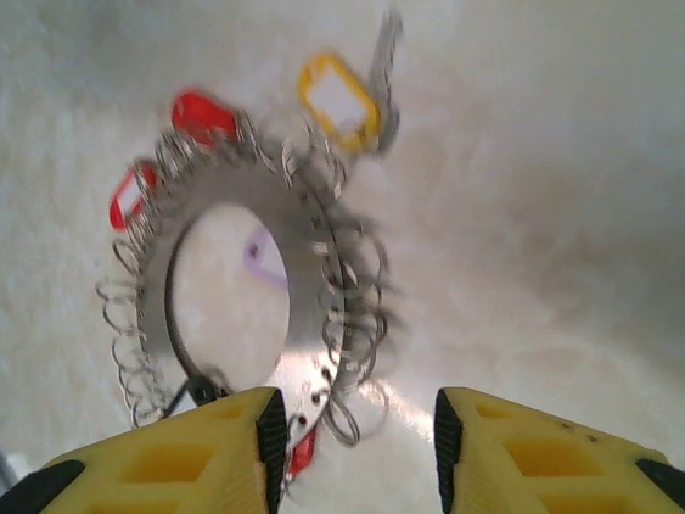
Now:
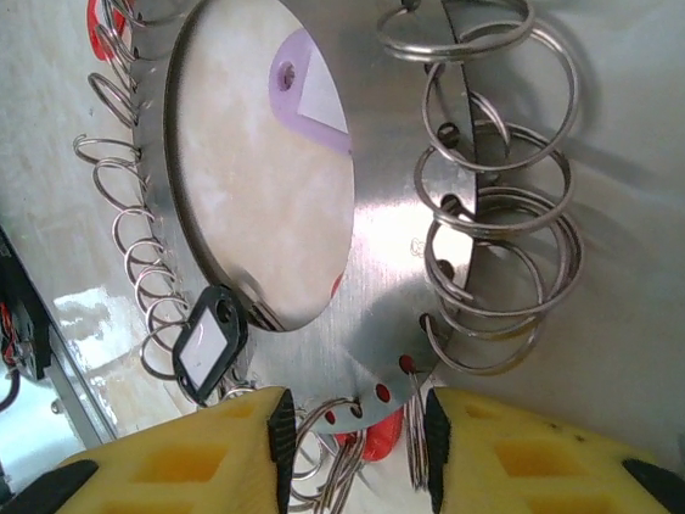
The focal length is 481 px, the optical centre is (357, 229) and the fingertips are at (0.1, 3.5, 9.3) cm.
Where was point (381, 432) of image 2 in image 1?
[300, 452]
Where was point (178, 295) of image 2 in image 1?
[158, 391]
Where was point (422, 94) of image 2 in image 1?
[321, 263]
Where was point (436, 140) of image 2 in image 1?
[326, 281]
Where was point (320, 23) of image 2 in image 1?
[274, 225]
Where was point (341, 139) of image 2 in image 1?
[283, 284]
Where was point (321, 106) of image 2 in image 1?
[273, 266]
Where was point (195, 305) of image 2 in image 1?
[175, 394]
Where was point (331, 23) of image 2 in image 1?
[280, 227]
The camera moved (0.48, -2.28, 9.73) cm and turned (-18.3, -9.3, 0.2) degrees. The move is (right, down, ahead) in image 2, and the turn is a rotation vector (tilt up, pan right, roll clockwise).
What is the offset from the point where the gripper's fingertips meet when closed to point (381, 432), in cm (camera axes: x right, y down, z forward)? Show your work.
Match in image 1: (300, 452)
Lens distortion: small
Corrected for the turn = (300, 452) rotated by (18.3, 9.3, -0.2) degrees = (381, 284)
Shift in y = 284 - 432 = -148 px
Pixels from centre = 284 - 229 = 55 px
Depth = (focal length * move down - pixels from centre * move ahead) / shift = (481 * (-2.28) - 55 * 9.73) / (-148) = (-1096.68 - 535.15) / (-148) = -1631.83 / (-148) = 11.0 cm
Right of the camera = (x - centre x) * depth / focal length = (381 - 357) * 11.0 / 481 = 0.5 cm
Down from the camera = (y - centre y) * depth / focal length = (432 - 229) * 11.0 / 481 = 4.6 cm
From the fingertips = (right, down, depth) - fingertips = (0.5, 4.6, 11.0) - (0.1, 3.5, 9.3) = (0.4, 1.1, 1.7) cm
Between the fingers? no
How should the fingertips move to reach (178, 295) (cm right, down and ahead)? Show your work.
Match in image 1: (158, 391)
Lens distortion: small
Corrected for the turn = (158, 391) rotated by (18.3, 9.3, -0.2) degrees = (253, 228)
Shift in x = 253 - 178 = 75 px
Pixels from centre = 253 - 357 = -104 px
Depth = (focal length * move right - pixels from centre * move ahead) / shift = (481 * 0.48 - (-104) * 9.73) / 75 = (230.88 - (-1011.92)) / 75 = 1242.8 / 75 = 16.6 cm
Right of the camera = (x - centre x) * depth / focal length = (178 - 357) * 16.6 / 481 = -6.2 cm
Down from the camera = (y - centre y) * depth / focal length = (295 - 229) * 16.6 / 481 = 2.3 cm
From the fingertips = (right, down, depth) - fingertips = (-6.2, 2.3, 16.6) - (0.1, 3.5, 9.3) = (-6.3, -1.2, 7.3) cm
Between the fingers? no
